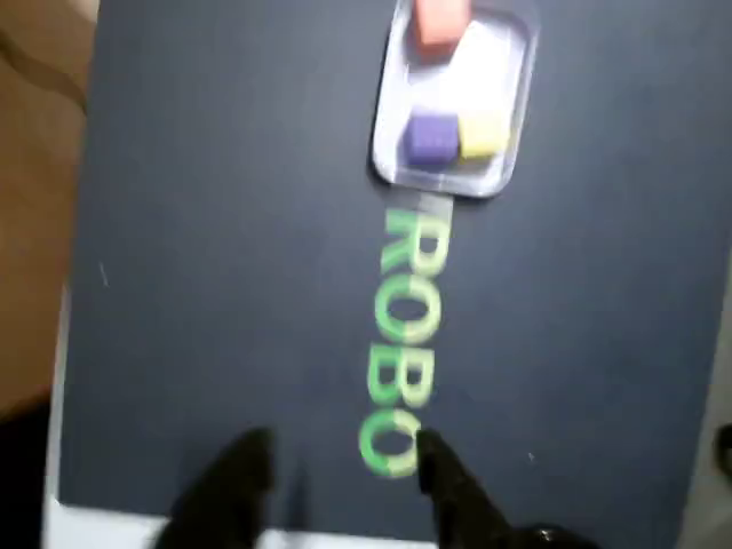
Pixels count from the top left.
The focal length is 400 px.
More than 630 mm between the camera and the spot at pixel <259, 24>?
nope
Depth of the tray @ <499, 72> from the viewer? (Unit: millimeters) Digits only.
286
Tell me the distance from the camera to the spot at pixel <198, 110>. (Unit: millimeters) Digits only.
269
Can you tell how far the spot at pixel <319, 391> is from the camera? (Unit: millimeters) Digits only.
290
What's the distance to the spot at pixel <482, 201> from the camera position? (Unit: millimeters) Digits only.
292
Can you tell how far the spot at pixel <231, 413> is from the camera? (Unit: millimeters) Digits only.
285
